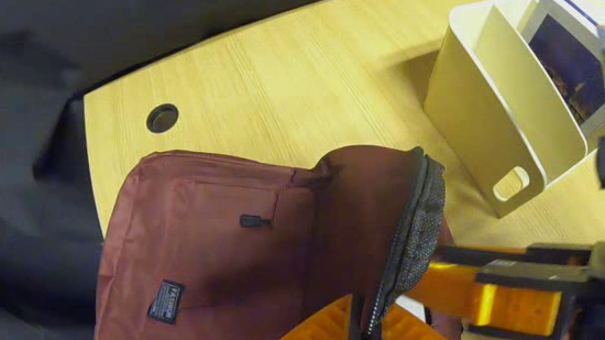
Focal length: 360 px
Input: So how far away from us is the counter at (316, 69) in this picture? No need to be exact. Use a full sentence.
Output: In camera coordinates, the counter at (316, 69) has a depth of 56cm.
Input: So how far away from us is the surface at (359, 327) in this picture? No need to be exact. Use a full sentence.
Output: In camera coordinates, the surface at (359, 327) has a depth of 11cm.
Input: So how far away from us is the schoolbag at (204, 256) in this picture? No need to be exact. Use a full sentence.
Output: In camera coordinates, the schoolbag at (204, 256) has a depth of 36cm.
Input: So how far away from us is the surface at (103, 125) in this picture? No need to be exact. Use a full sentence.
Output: In camera coordinates, the surface at (103, 125) has a depth of 56cm.
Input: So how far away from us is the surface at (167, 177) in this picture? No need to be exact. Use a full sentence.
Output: In camera coordinates, the surface at (167, 177) has a depth of 38cm.
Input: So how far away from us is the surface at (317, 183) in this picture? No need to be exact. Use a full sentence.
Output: In camera coordinates, the surface at (317, 183) has a depth of 39cm.
